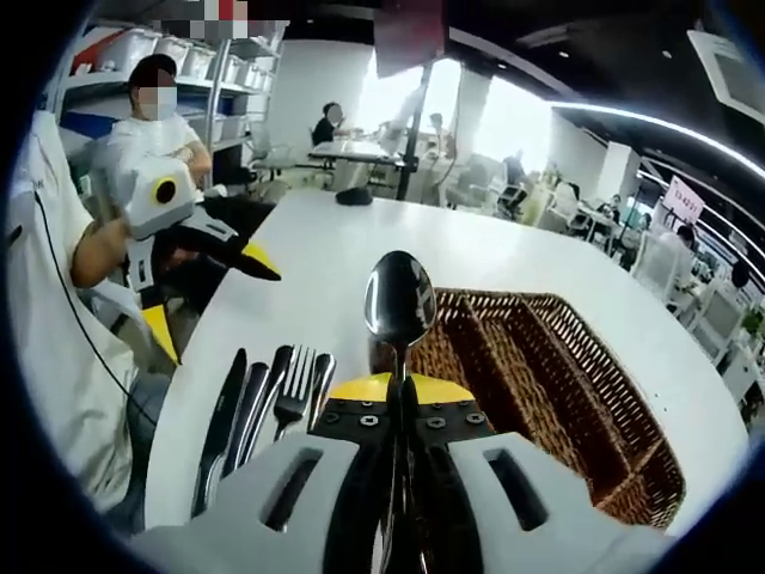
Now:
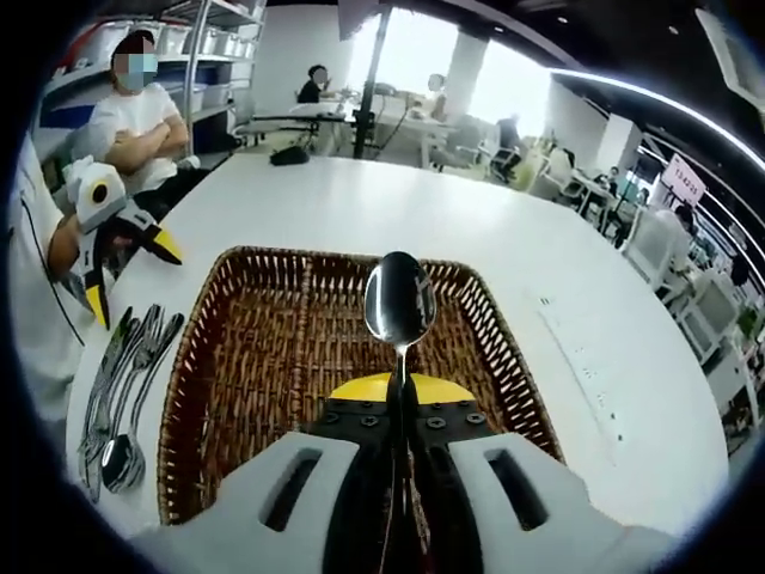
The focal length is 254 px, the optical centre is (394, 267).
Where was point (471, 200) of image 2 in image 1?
[517, 242]
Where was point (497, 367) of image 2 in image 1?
[588, 366]
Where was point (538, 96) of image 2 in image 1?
[540, 130]
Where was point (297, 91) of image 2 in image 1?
[311, 128]
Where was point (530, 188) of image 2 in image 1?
[537, 223]
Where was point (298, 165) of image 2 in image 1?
[363, 206]
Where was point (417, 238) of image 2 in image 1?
[497, 277]
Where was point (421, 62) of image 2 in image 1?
[426, 101]
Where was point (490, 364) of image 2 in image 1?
[581, 365]
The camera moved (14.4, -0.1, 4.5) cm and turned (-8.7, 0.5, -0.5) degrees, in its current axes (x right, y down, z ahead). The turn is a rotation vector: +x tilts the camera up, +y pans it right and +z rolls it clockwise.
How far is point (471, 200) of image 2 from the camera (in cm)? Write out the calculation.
Same point in image 1: (517, 242)
Lens distortion: too large to triangulate
Depth by eye: about 56.2 cm
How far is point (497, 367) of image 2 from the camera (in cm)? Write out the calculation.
Same point in image 1: (588, 366)
Lens distortion: too large to triangulate
Depth by eye: about 20.0 cm
